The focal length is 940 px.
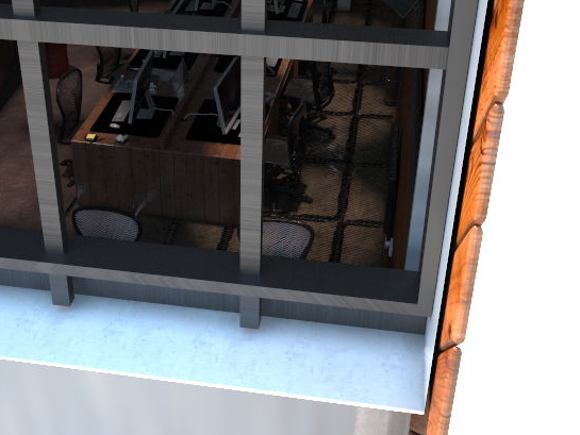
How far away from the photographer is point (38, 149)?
2707 millimetres

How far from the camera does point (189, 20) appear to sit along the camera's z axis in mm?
2465

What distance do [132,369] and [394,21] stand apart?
8298 mm

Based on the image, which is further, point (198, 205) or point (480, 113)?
point (198, 205)

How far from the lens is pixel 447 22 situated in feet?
8.90

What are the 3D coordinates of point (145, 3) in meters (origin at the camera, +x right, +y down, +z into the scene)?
(-2.10, -3.12, 13.55)

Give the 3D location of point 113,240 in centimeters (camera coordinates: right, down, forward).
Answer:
(-56, 8, 298)

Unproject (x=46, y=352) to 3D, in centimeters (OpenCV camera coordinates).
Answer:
(-76, 42, 290)

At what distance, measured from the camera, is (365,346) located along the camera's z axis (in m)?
2.99

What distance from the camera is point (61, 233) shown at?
2.87m

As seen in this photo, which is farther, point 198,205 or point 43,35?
point 198,205

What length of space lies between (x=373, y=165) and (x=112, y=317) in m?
7.16

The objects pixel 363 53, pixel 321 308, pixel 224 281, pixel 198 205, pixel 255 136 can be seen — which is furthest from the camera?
pixel 198 205

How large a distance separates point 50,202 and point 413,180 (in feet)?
6.44

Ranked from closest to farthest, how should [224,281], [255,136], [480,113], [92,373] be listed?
[480,113], [255,136], [224,281], [92,373]

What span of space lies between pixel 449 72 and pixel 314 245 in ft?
21.2

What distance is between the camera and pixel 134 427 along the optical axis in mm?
3824

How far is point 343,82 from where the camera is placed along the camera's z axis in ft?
38.0

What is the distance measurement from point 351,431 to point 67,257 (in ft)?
4.56

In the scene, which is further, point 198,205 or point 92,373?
point 198,205

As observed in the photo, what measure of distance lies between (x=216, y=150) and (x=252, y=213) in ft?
19.7

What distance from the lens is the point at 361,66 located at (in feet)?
39.3

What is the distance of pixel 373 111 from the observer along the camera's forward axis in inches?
433
